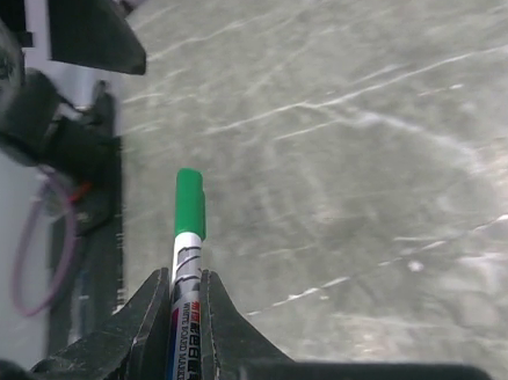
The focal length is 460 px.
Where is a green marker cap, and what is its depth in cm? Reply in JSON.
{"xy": [189, 182], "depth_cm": 18.9}
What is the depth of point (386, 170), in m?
0.32
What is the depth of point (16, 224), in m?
0.64
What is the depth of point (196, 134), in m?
0.46
